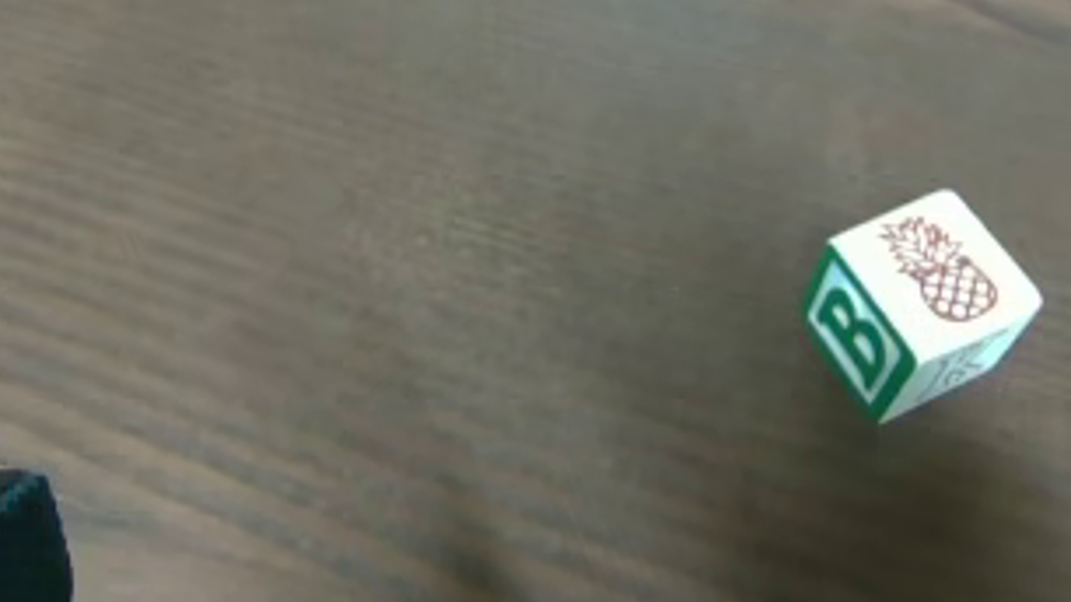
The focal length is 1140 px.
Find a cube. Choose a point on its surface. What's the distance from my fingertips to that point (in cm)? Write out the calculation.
Where the fingertips would meet: pixel (564, 538), depth ≈ 9.5 cm
Cube: pixel (922, 292), depth ≈ 21.2 cm
Ahead = object depth - fingertip depth = 21.2 - 9.5 = 11.7 cm
Right of the fingertips ≈ 6.5 cm
Down from the fingertips ≈ -0.5 cm
Distance = sqrt(ahead^2 + right^2 + down^2) = sqrt(11.7^2 + 6.5^2 + (-0.5)^2) = 13.4 cm
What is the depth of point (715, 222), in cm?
25.6
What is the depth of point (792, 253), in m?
0.252
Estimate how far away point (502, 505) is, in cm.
21.3
